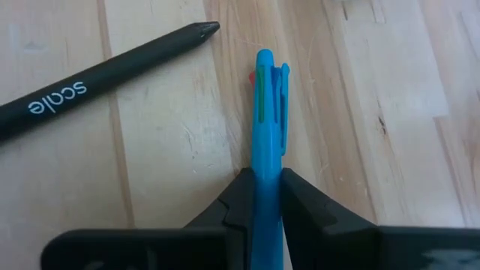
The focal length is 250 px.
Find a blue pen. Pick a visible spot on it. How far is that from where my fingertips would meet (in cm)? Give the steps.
Where the fingertips would meet: at (265, 178), depth ≈ 10.9 cm
Blue pen: at (271, 111), depth ≈ 10.7 cm
Forward = object depth - fingertip depth = 10.7 - 10.9 = -0.2 cm
Right of the fingertips ≈ 0.2 cm
Down from the fingertips ≈ -3.0 cm
Total distance = sqrt(forward^2 + right^2 + down^2) = sqrt((-0.2)^2 + 0.2^2 + (-3.0)^2) = 3.0 cm
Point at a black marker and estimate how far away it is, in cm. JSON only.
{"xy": [35, 108], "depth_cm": 8.1}
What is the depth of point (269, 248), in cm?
9.4
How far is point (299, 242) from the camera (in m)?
0.073
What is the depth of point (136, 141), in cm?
9.8
